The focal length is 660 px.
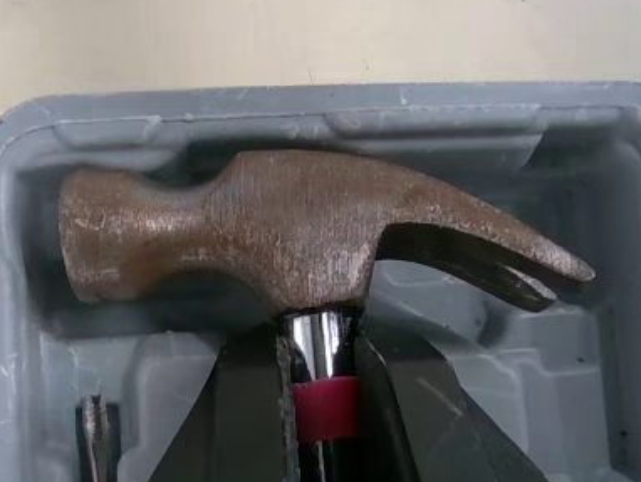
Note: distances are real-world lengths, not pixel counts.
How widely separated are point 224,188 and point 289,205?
10 mm

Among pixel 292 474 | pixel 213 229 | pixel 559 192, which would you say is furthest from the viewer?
pixel 559 192

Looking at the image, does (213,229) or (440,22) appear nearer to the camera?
(213,229)

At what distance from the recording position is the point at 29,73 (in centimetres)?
11.8

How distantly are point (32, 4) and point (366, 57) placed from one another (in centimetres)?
6.4

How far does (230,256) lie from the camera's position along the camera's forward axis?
0.091 m

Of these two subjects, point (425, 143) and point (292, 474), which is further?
point (425, 143)

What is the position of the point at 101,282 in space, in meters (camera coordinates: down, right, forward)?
(0.006, -0.032, 0.092)

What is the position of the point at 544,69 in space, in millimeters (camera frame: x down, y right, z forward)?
(-34, 44, 136)

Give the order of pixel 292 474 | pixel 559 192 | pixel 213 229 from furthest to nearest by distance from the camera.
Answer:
1. pixel 559 192
2. pixel 213 229
3. pixel 292 474

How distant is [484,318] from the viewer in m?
0.121

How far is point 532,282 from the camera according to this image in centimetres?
9.7

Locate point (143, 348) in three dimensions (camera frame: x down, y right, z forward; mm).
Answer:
(18, -29, 104)

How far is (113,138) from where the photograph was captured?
0.096 metres

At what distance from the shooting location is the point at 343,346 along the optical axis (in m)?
0.093

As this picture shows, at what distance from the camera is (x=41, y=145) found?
0.308 ft

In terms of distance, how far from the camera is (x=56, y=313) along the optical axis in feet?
0.331

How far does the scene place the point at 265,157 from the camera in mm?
97

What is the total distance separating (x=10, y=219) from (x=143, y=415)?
37mm

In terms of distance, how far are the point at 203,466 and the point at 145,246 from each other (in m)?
0.036

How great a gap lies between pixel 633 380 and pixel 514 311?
0.023m
